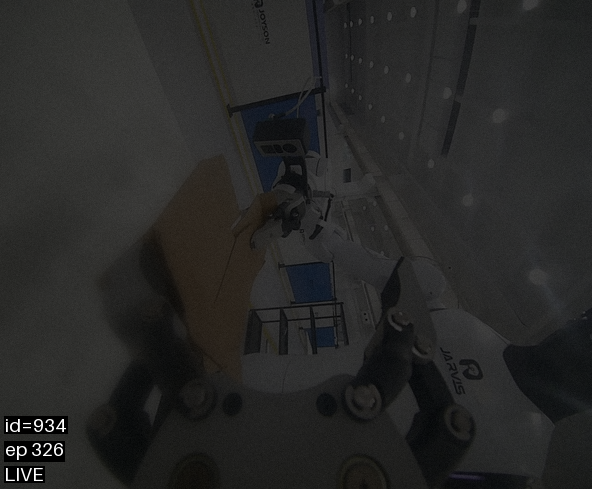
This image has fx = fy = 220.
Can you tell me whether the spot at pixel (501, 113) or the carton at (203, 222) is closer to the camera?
carton at (203, 222)
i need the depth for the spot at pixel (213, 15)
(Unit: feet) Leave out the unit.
6.9
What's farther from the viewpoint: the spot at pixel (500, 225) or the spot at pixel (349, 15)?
spot at pixel (349, 15)
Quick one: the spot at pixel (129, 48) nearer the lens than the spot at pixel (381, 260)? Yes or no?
yes
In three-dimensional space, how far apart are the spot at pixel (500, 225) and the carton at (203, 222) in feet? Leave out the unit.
15.8
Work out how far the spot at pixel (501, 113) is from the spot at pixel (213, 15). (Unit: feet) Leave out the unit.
13.3
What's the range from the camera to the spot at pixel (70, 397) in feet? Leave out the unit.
0.8
